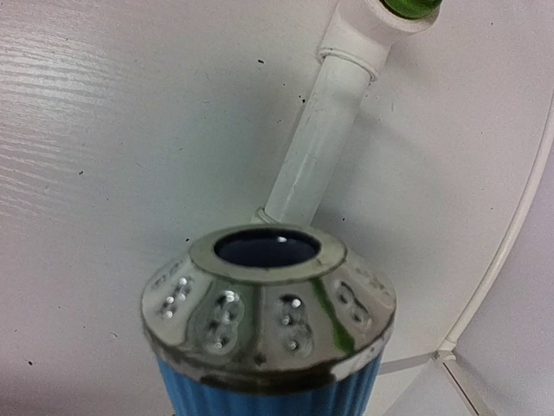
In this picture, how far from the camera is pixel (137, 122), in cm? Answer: About 12.5 centimetres.
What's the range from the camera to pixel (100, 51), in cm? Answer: Close to 10.5 centimetres.
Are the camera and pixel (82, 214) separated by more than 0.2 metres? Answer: nope
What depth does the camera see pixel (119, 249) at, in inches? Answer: Approximately 5.7 inches.
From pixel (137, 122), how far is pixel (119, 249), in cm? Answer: Best guess: 6.7 centimetres.
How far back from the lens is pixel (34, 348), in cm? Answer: I'd say 14.1 centimetres.
